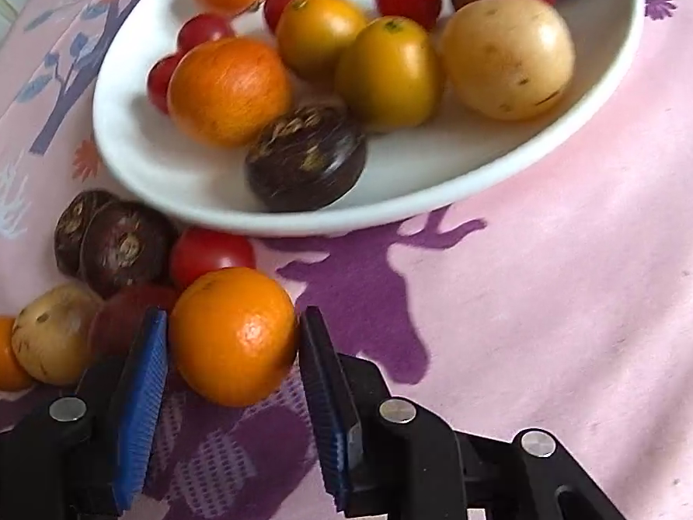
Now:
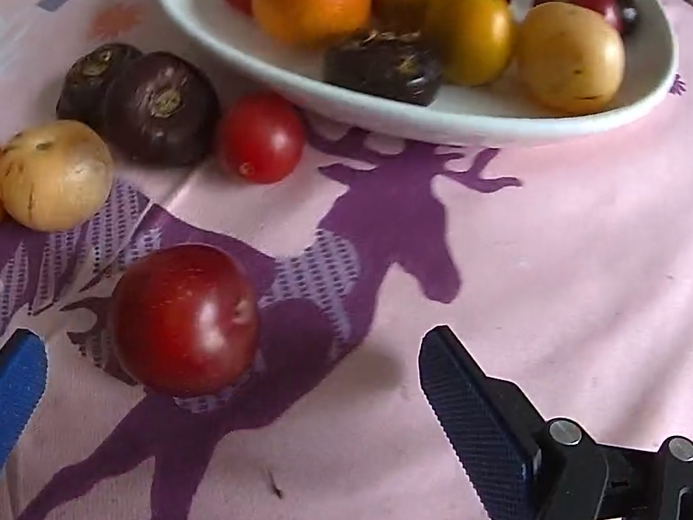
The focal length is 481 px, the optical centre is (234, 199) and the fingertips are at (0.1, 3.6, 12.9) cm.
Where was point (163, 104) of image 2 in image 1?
[126, 252]
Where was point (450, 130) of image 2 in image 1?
[378, 216]
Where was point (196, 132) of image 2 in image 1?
[161, 269]
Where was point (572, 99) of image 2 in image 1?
[530, 107]
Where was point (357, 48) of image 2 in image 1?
[264, 154]
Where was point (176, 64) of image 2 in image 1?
[128, 210]
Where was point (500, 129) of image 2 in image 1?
[434, 199]
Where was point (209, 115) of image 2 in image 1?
[167, 248]
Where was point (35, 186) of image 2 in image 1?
[41, 357]
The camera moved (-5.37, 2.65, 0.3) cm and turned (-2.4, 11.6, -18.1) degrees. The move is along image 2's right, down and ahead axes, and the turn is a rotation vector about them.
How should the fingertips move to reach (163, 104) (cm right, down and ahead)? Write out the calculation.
Same point in image 1: (126, 252)
Lens distortion: small
Corrected for the turn = (126, 252) rotated by (2.4, -11.6, 18.1) degrees = (10, 180)
Disparity in x = 10 - 163 = -153 px
Pixels from centre = 10 - 234 = -224 px
Depth = (focal length * move right - pixels from centre * move ahead) / disparity = (481 * (-5.37) - (-224) * 0.3) / (-153) = (-2582.97 - (-67.2)) / (-153) = -2515.77 / (-153) = 16.4 cm
Right of the camera = (x - centre x) * depth / focal length = (163 - 234) * 16.4 / 481 = -2.4 cm
Down from the camera = (y - centre y) * depth / focal length = (104 - 199) * 16.4 / 481 = -3.2 cm
From the fingertips = (right, down, depth) - fingertips = (-2.4, -3.2, 16.4) - (0.1, 3.6, 12.9) = (-2.5, -6.8, 3.5) cm
Would the fingertips close on that exact spot? no
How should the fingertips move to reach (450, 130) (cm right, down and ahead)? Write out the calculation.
Same point in image 1: (378, 216)
Lens distortion: too large to triangulate
Estimated depth ≈ 12.1 cm
Right of the camera ≈ 5.9 cm
Down from the camera ≈ -1.9 cm
From the fingertips = (right, down, depth) - fingertips = (5.9, -1.9, 12.1) - (0.1, 3.6, 12.9) = (5.8, -5.5, -0.8) cm
Would the fingertips close on that exact spot? no
